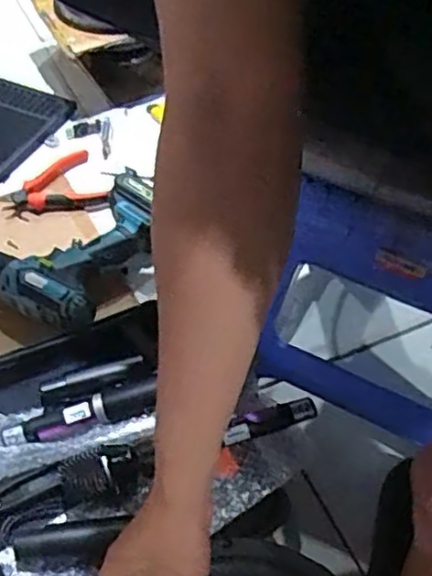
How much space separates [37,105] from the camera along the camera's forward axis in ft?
3.412

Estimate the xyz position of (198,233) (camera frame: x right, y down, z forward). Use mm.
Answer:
(-12, -32, 417)

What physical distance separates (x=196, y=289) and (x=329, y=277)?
1.373 feet

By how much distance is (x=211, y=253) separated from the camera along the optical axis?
41.8 cm

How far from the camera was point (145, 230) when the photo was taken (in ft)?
2.721

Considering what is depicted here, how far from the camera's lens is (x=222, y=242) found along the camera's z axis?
0.418 m

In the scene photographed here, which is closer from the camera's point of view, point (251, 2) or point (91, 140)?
point (251, 2)

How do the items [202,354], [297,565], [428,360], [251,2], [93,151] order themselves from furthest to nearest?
[93,151] > [428,360] > [297,565] > [202,354] > [251,2]

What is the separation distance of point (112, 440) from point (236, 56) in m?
0.380

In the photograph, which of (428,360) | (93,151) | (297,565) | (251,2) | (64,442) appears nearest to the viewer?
(251,2)

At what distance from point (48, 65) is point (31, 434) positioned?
738 mm

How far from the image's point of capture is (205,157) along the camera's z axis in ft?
1.347

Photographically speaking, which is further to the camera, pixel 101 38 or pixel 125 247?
pixel 101 38

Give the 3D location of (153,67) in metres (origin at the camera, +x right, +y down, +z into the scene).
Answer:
(-0.106, -0.356, 1.150)

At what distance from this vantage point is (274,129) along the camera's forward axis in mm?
411

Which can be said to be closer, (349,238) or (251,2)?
(251,2)

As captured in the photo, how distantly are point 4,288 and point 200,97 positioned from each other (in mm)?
449

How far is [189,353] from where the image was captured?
1.430ft

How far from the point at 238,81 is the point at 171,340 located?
161mm

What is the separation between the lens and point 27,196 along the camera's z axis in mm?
914

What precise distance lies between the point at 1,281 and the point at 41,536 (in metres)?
0.327

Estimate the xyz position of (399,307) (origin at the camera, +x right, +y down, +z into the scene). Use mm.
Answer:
(214, 25, 801)

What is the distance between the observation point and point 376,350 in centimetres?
76.4
